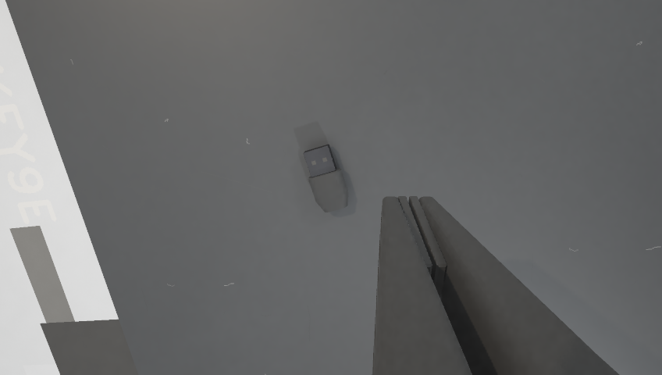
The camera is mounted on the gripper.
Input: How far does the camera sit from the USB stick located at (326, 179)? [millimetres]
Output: 177mm
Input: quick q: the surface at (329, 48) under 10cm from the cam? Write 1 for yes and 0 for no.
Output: 0
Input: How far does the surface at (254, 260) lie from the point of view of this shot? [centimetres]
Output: 20.3cm
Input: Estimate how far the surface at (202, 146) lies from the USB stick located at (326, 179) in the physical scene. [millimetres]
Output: 63mm
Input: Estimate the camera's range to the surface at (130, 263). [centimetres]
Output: 21.3cm
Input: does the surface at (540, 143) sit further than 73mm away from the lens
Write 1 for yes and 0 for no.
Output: 1
